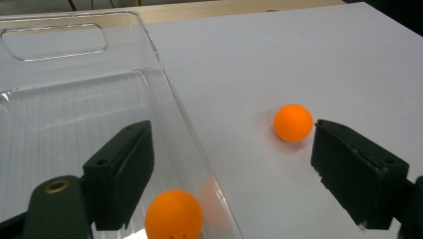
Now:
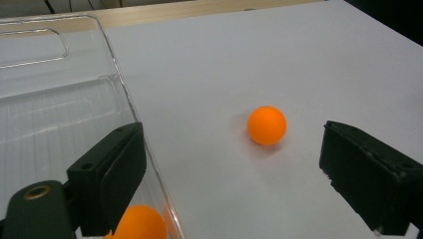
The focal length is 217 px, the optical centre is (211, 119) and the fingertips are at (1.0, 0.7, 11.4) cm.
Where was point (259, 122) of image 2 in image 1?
[286, 120]
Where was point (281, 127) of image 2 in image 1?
[307, 126]
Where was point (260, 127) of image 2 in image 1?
[287, 125]
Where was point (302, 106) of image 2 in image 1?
[325, 106]
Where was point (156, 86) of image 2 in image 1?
[185, 81]
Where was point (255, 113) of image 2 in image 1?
[283, 110]
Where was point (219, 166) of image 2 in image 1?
[247, 160]
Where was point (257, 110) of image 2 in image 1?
[285, 107]
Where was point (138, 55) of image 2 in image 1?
[167, 51]
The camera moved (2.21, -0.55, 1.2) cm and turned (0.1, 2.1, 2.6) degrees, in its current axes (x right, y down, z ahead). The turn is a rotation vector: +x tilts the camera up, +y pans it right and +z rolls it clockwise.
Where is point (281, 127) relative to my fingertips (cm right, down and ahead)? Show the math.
Match in image 1: (307, 126)
Lens distortion: small
Corrected for the turn = (307, 126) rotated by (-0.1, -2.1, -2.6) degrees = (298, 122)
Disparity in x = 298 - 281 = 17 px
Pixels from centre = 298 - 211 = 87 px
Depth = (focal length * move right - pixels from centre * move ahead) / disparity = (217 * 2.21 - 87 * 1.2) / 17 = (479.57 - 104.4) / 17 = 375.17 / 17 = 22.1 cm
Right of the camera = (x - centre x) * depth / focal length = (281 - 211) * 22.1 / 217 = 7.1 cm
Down from the camera = (y - centre y) * depth / focal length = (127 - 119) * 22.1 / 217 = 0.8 cm
From the fingertips = (right, down, depth) - fingertips = (7.1, 0.8, 22.1) - (1.0, 0.7, 11.4) = (6.1, 0.1, 10.7) cm
Would the fingertips close on that exact spot? no
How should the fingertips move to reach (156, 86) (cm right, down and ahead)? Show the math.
Match in image 1: (185, 81)
Lens distortion: small
Corrected for the turn = (185, 81) rotated by (-0.1, -2.1, -2.6) degrees = (175, 83)
Disparity in x = 175 - 156 = 19 px
Pixels from centre = 175 - 211 = -36 px
Depth = (focal length * move right - pixels from centre * move ahead) / disparity = (217 * 2.21 - (-36) * 1.2) / 19 = (479.57 - (-43.2)) / 19 = 522.77 / 19 = 27.5 cm
Right of the camera ≈ -7.1 cm
Down from the camera ≈ -4.3 cm
From the fingertips = (right, down, depth) - fingertips = (-7.1, -4.3, 27.5) - (1.0, 0.7, 11.4) = (-8.1, -5.0, 16.1) cm
Would the fingertips close on that exact spot? no
